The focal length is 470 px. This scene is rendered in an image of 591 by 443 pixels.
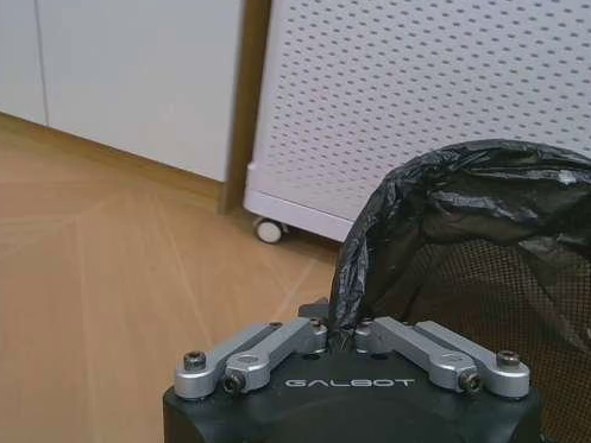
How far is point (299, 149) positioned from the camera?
2.400 ft

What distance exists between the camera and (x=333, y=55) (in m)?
0.651

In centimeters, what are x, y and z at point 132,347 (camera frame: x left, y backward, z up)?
(19.9, -58.4, -15.4)

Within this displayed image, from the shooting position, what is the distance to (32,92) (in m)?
0.913

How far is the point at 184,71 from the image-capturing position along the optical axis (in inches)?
30.71

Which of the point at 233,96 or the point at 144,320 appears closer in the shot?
the point at 144,320

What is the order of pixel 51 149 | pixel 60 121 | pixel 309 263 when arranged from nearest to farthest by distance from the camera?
pixel 309 263 < pixel 60 121 < pixel 51 149

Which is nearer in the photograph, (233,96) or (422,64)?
(422,64)

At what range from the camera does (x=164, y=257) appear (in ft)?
2.473

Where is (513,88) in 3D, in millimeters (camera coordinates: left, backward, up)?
(-280, -586, 172)

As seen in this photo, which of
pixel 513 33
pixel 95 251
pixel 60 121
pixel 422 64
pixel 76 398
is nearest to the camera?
pixel 76 398

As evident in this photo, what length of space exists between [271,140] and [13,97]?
57.1 centimetres

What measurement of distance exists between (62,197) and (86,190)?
4.6 centimetres

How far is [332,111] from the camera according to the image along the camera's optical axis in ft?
2.250

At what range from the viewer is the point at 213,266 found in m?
0.753

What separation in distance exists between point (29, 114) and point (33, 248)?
0.367 meters

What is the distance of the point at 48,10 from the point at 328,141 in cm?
56.2

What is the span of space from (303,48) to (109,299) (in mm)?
444

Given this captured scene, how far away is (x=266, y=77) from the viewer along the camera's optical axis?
70.5 centimetres

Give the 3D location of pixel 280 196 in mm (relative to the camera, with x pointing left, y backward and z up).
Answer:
(25, -780, 42)

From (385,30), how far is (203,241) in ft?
1.466

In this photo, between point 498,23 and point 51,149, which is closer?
point 498,23

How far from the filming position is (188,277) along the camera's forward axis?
28.28 inches
